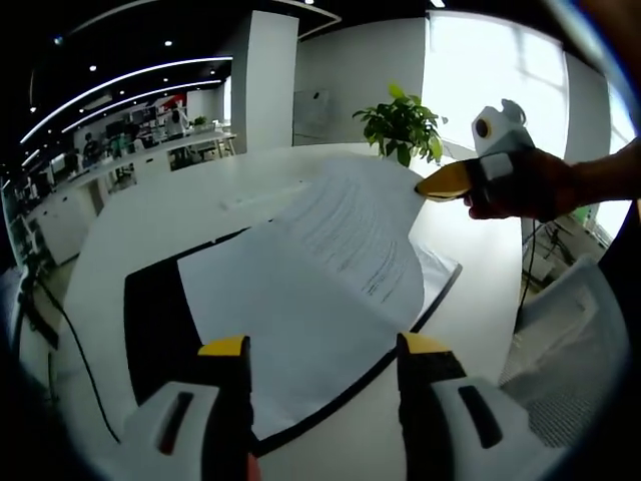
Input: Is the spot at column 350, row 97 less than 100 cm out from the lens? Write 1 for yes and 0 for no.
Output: 0
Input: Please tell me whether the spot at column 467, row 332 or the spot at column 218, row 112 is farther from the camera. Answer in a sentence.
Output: That's the spot at column 218, row 112.
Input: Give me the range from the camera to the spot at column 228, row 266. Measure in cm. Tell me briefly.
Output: About 28.6 cm.
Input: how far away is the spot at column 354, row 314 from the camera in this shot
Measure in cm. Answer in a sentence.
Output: I'd say 22.8 cm.
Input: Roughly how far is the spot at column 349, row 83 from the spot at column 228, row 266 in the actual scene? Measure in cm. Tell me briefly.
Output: approx 318.1 cm
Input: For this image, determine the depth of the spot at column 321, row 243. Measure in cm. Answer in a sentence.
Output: It's about 32.7 cm away.
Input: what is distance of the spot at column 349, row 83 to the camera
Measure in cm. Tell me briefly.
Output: 242.2 cm.
